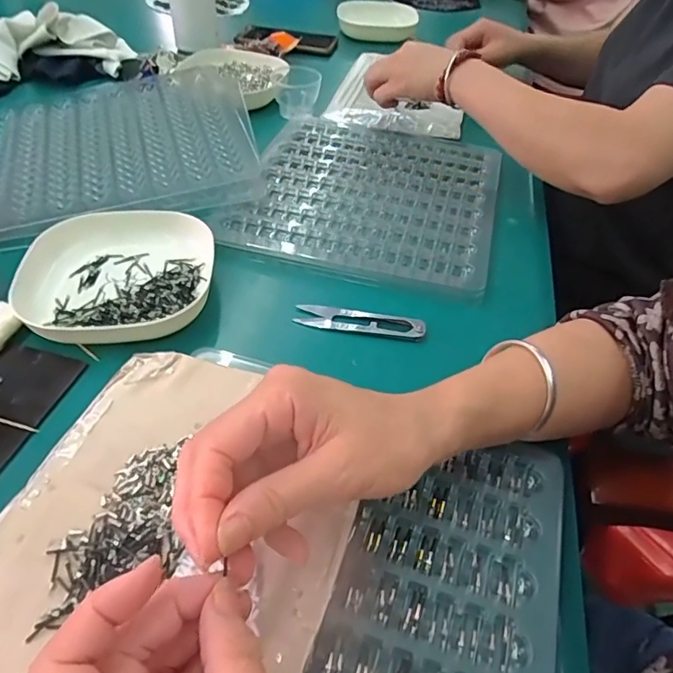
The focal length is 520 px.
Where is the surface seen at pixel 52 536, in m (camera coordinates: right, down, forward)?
(-0.145, 0.102, 0.277)

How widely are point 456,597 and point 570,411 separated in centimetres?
13.1

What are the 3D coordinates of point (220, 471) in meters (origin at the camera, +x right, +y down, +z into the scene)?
(-0.048, 0.056, 0.224)

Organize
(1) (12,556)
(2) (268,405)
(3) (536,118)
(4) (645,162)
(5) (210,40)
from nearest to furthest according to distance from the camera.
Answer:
(2) (268,405) < (1) (12,556) < (4) (645,162) < (3) (536,118) < (5) (210,40)

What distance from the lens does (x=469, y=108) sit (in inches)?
21.92

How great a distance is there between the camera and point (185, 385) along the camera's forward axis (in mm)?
345

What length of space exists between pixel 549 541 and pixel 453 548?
53 millimetres

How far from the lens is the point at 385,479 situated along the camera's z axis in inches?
9.41

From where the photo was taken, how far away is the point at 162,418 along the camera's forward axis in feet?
1.069

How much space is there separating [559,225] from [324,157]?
0.320 m

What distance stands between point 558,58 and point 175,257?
654 mm

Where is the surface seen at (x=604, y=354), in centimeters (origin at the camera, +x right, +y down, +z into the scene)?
(17.4, 1.1, 33.2)

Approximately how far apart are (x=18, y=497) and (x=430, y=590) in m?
0.227

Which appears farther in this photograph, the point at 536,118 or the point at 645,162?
the point at 536,118

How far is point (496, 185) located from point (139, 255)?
0.407m

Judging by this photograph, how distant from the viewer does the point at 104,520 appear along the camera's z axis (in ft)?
0.920

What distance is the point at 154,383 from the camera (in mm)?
343

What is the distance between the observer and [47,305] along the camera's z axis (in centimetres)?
41.7

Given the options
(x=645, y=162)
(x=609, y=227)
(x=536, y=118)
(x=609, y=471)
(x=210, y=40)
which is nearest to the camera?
(x=609, y=471)

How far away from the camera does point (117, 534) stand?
0.274 m

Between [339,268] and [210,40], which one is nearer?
[339,268]

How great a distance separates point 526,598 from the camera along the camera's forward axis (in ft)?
0.887

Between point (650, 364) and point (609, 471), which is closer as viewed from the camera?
point (650, 364)
